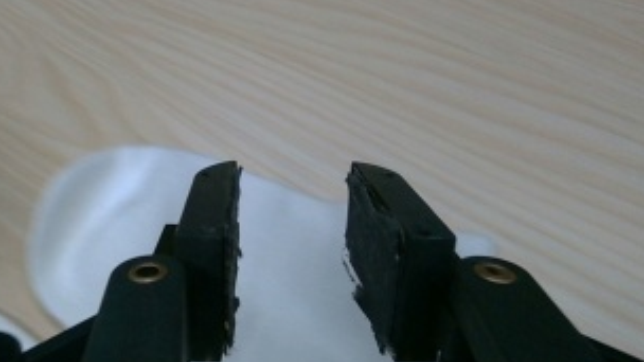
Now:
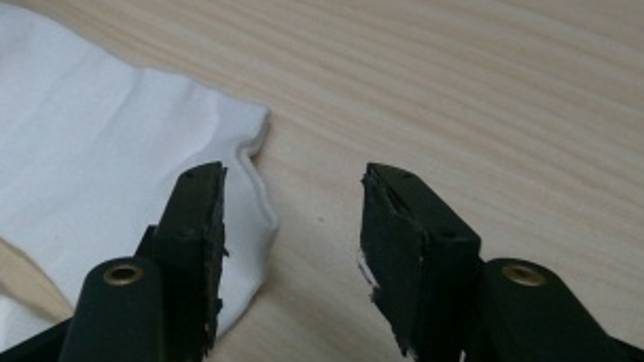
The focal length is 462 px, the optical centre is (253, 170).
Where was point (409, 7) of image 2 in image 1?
[599, 167]
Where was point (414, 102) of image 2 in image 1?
[624, 293]
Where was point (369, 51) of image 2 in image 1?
[561, 222]
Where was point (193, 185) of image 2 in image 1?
on the gripper
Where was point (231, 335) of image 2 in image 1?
out of view
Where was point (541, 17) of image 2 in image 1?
out of view
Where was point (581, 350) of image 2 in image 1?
on the gripper
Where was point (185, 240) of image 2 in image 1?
on the gripper
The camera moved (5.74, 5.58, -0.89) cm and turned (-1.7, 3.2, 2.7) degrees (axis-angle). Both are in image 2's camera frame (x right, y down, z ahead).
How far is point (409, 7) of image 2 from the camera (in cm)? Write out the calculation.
In image 1: (599, 167)
Lens distortion: small
With the camera's turn undone = (599, 167) rotated by (1.7, -3.2, -2.7) degrees = (560, 139)
Shift in x = 560 − 409 = 151 px
Pixels from centre = 560 − 253 = 307 px
Depth = (focal length × move right − pixels from centre × move ahead) ÷ shift = (462 × 5.74 − 307 × (-0.89)) ÷ 151 = (2651.88 − (-273.23)) ÷ 151 = 2925.11 ÷ 151 = 19.4 cm
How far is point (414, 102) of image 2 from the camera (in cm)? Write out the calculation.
In image 1: (624, 293)
Lens distortion: small
With the camera's turn undone = (624, 293) rotated by (1.7, -3.2, -2.7) degrees = (586, 258)
Shift in x = 586 − 414 = 172 px
Pixels from centre = 586 − 253 = 333 px
Depth = (focal length × move right − pixels from centre × move ahead) ÷ shift = (462 × 5.74 − 333 × (-0.89)) ÷ 172 = (2651.88 − (-296.37)) ÷ 172 = 2948.25 ÷ 172 = 17.1 cm
